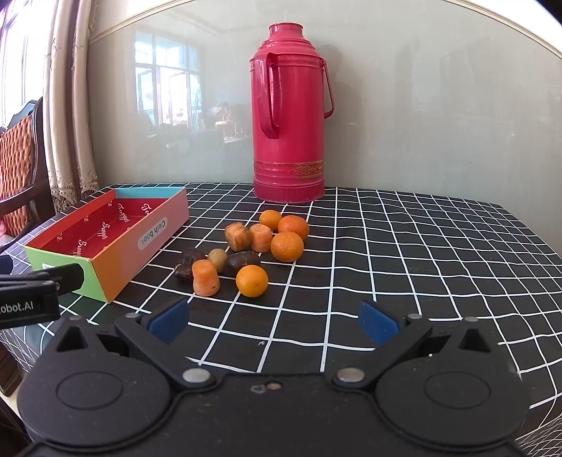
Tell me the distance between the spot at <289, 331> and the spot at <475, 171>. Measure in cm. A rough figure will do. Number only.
60

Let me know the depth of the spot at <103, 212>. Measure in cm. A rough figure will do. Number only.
40

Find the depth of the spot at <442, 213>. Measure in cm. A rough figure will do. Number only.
43

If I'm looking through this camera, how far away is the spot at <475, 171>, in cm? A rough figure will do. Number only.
49

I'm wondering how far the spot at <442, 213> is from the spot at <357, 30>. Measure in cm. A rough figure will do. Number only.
44

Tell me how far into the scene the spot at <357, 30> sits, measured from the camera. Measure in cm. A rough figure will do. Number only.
42

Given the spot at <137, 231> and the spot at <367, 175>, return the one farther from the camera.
spot at <367, 175>

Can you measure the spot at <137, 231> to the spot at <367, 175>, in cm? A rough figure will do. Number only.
49

